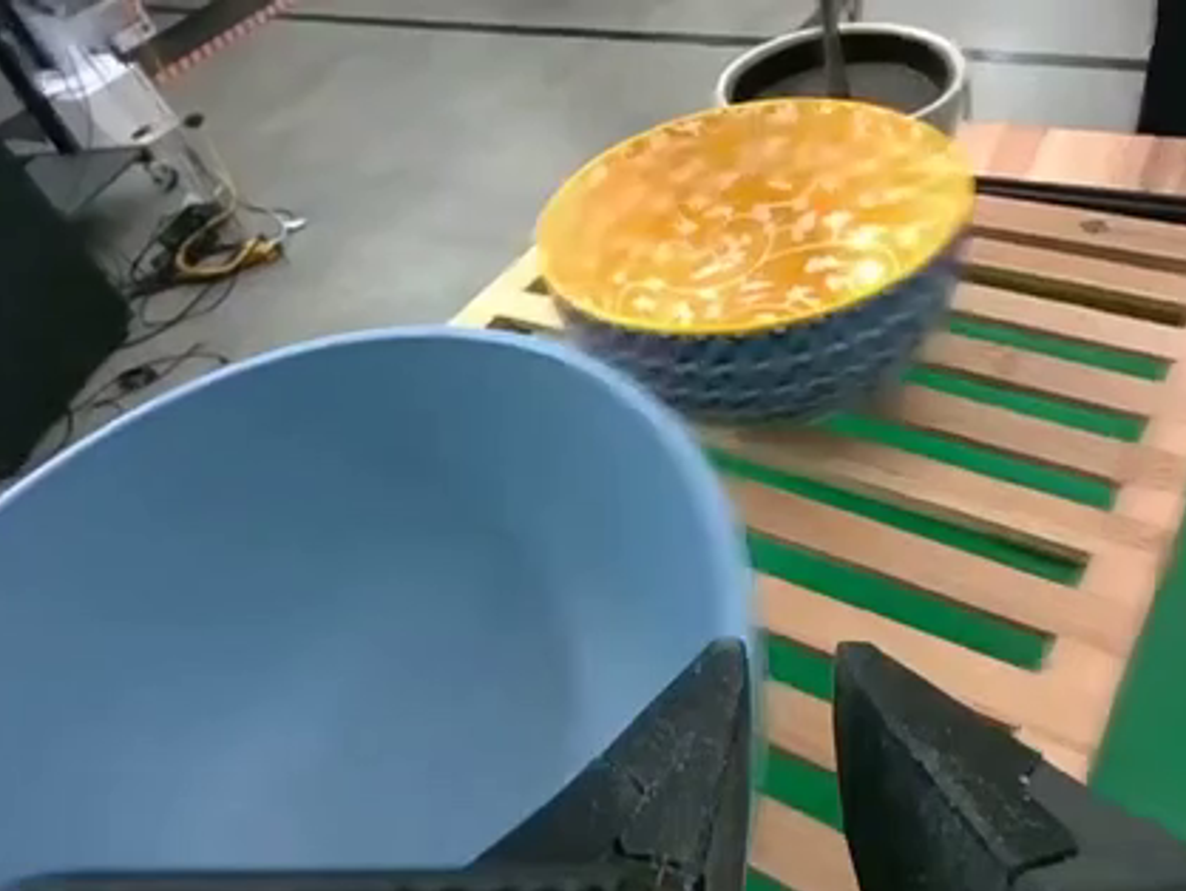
Input: In the image, going from the light blue bowl located at column 307, row 622 to the small bowl located at column 747, row 239, is the direction up or down?
Output: Up
Input: Going by the image alone, is the small bowl located at column 747, row 239 on the right or the left of the light blue bowl located at column 307, row 622?
Output: Right
Input: From this view, does the small bowl located at column 747, row 239 appear narrower than 140 mm?
Output: Yes
